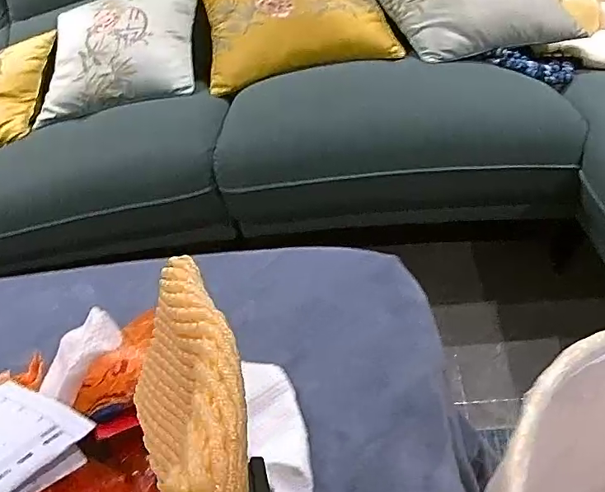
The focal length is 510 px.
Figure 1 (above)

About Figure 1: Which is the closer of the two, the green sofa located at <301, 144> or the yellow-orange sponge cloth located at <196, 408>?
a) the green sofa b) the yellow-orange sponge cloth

b

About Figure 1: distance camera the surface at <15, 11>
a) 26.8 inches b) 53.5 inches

b

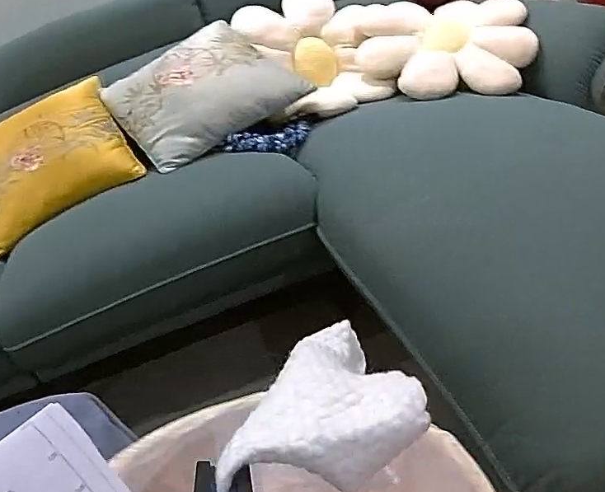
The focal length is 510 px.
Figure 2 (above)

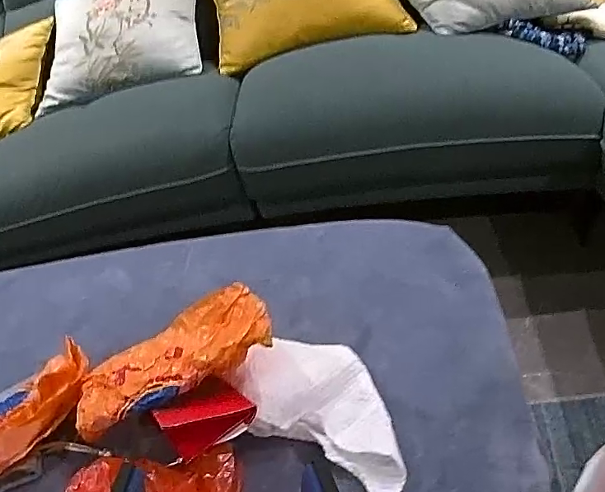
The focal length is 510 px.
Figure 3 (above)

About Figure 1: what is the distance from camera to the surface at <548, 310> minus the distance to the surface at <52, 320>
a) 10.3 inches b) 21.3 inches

b

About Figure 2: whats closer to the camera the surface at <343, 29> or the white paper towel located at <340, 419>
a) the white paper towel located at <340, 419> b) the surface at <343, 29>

a

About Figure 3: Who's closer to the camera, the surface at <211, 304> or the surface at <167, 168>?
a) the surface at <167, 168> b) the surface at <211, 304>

b

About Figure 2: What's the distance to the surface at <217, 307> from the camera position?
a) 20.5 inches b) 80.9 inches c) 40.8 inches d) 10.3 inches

c

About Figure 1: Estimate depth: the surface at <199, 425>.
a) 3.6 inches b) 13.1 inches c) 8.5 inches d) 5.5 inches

a

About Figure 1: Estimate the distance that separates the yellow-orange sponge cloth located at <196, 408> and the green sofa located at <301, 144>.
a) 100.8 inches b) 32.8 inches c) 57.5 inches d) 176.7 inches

b

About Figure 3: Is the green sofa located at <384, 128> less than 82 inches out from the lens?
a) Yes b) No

a

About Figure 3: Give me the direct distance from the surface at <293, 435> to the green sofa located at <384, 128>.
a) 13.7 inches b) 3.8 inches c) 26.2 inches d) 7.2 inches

c

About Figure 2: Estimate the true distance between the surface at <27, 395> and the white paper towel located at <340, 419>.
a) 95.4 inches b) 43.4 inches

b

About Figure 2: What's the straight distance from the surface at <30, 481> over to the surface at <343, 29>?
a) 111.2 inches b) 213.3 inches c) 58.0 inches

c

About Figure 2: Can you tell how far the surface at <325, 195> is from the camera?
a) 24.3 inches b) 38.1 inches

b

